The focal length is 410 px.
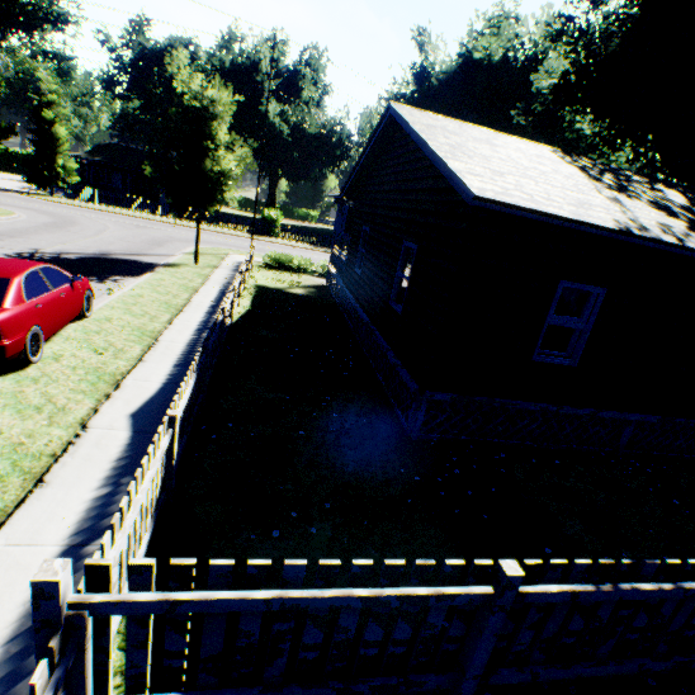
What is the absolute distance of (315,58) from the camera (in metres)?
55.4

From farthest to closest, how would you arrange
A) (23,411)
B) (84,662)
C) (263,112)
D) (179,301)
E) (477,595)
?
(263,112) > (179,301) > (23,411) > (477,595) > (84,662)

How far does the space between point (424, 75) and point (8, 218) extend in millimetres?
63712

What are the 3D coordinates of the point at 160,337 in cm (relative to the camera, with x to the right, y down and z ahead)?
(-459, -24, 1020)

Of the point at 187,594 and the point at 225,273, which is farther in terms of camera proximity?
the point at 225,273

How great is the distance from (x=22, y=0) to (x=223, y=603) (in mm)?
76449

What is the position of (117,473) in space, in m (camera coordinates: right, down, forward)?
(-3.04, 1.67, 5.49)

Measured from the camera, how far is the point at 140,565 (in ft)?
8.56

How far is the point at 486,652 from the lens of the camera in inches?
131

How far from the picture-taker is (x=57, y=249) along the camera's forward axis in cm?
1745

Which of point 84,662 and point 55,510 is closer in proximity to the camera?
point 84,662

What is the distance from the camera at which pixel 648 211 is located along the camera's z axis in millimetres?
7456

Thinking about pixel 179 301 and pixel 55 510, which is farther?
pixel 179 301

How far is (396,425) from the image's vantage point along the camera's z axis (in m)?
8.40

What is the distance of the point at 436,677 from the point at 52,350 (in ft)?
29.0

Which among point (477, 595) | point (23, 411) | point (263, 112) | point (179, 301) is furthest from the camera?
point (263, 112)

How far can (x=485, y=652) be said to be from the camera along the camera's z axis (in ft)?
10.9

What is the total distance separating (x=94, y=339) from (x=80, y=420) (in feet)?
11.8

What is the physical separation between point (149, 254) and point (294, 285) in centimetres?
735

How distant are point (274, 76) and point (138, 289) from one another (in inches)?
1967

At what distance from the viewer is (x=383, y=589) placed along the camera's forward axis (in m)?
3.02

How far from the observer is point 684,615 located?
151 inches

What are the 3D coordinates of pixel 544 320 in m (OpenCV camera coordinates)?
(3.73, -0.52, 7.51)
